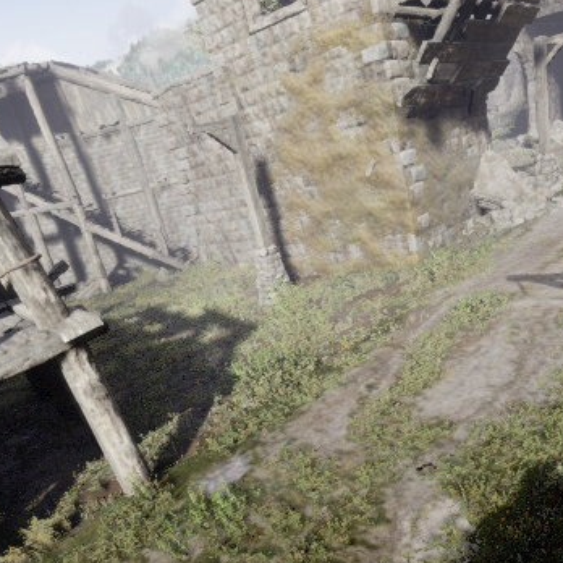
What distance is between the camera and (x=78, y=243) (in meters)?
29.0

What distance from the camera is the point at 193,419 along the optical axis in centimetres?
981

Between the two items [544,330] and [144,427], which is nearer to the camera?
[544,330]

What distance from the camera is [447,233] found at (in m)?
15.5

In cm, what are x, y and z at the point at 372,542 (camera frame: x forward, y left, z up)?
(494, -94, -271)

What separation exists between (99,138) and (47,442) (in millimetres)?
20107

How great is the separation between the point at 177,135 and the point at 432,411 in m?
17.0

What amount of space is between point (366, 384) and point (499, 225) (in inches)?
383

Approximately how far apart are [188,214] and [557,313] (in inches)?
637

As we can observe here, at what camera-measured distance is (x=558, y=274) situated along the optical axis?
1060cm

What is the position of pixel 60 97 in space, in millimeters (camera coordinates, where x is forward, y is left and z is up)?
(27456, 10025, 8216)

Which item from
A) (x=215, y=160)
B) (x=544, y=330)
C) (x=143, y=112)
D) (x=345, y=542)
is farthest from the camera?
(x=143, y=112)

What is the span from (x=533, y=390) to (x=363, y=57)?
387 inches

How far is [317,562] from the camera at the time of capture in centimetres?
494

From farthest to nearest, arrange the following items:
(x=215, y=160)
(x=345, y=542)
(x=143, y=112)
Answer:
(x=143, y=112) → (x=215, y=160) → (x=345, y=542)

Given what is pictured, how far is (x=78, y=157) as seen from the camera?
92.2ft

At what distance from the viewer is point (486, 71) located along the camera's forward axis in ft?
51.9

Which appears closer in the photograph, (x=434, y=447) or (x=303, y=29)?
(x=434, y=447)

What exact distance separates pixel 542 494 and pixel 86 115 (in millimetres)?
27282

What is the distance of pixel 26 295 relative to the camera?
7.05m

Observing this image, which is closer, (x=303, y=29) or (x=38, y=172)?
(x=303, y=29)

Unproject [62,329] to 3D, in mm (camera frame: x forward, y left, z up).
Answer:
(6699, 2621, -639)

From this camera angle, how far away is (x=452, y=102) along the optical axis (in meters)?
15.4
